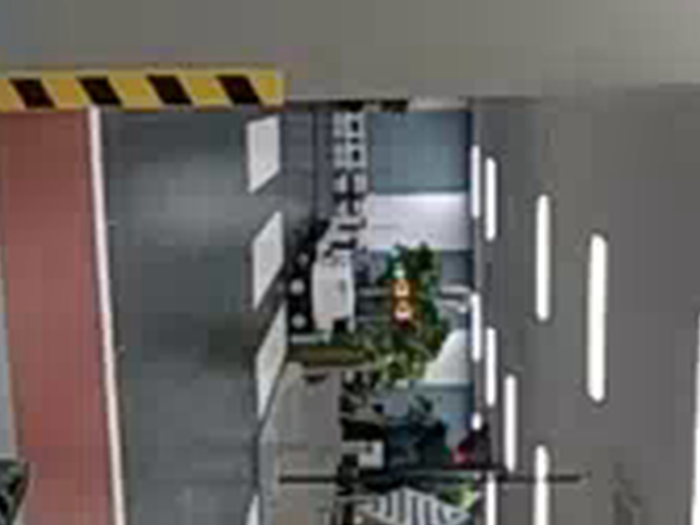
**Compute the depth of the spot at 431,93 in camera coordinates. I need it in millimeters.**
2347mm from the camera.

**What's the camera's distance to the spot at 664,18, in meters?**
It's about 2.282m away.

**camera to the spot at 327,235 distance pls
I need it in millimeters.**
Approximately 10875mm.

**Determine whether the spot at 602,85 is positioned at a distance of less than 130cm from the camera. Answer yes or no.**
no

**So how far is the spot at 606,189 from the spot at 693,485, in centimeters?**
That's roughly 246.0cm.

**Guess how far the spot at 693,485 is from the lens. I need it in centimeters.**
I'd say 484.9cm.

